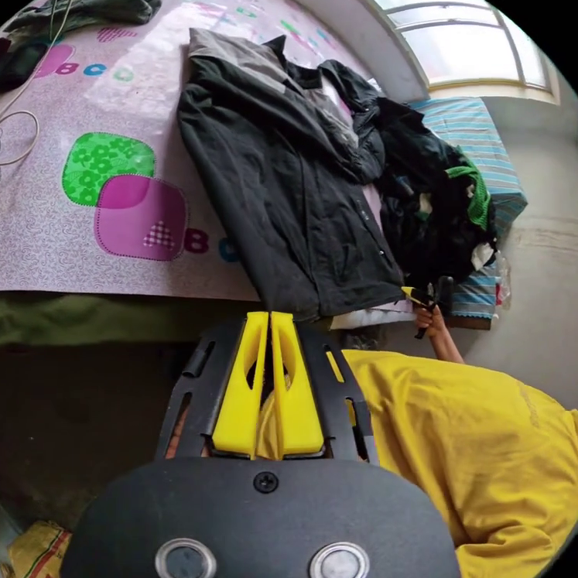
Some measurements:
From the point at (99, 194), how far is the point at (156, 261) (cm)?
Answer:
12.3
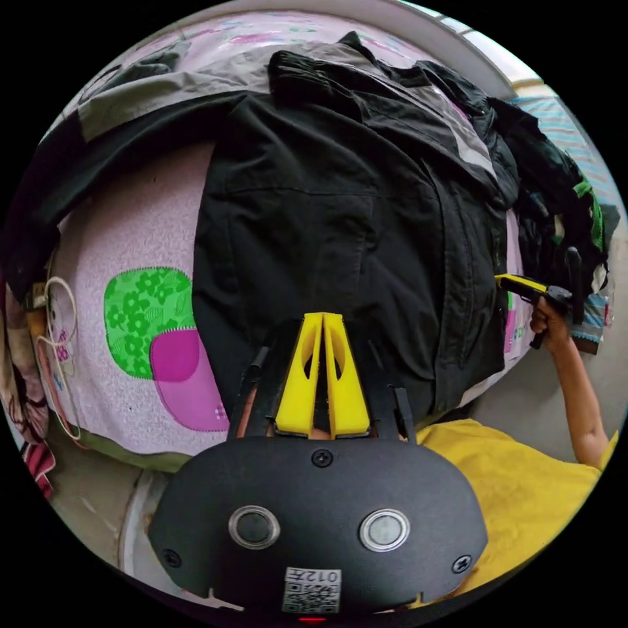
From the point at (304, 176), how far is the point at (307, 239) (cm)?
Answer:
6.7
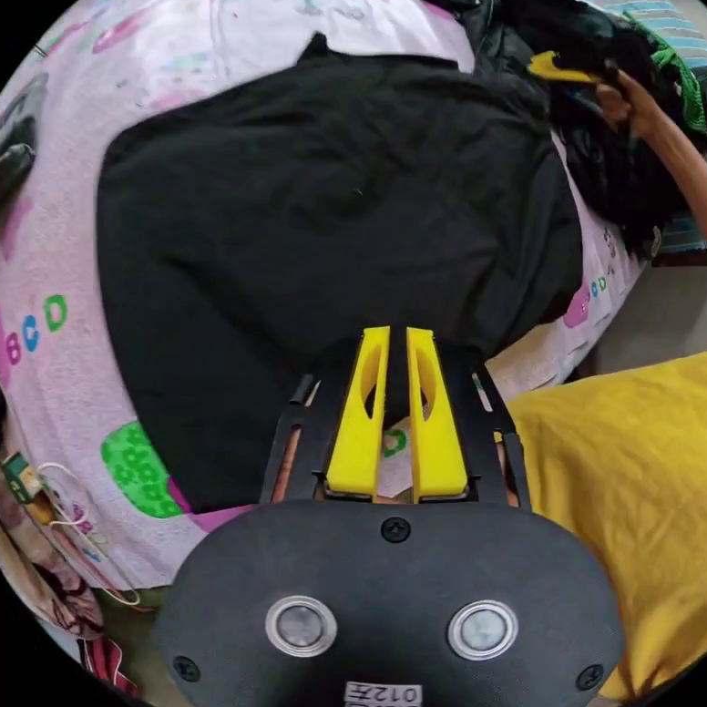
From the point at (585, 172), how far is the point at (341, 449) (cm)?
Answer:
75.7
